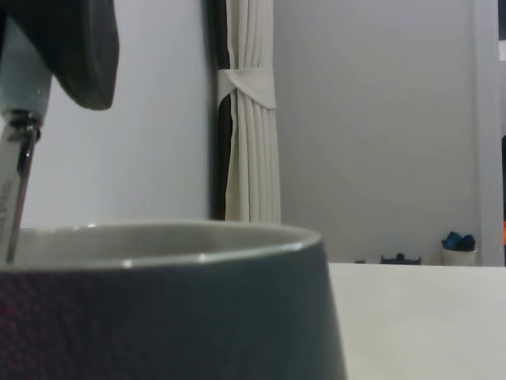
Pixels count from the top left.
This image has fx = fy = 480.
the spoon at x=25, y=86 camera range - 0.11 m
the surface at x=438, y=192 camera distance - 1.37 m
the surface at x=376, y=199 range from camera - 1.40 m
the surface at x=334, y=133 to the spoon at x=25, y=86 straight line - 1.34 m
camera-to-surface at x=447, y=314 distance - 0.41 m
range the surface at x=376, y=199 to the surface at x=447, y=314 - 1.01 m
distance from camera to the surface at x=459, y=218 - 1.37 m
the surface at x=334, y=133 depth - 1.41 m
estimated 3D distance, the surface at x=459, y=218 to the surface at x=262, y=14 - 0.78 m
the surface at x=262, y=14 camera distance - 1.23 m
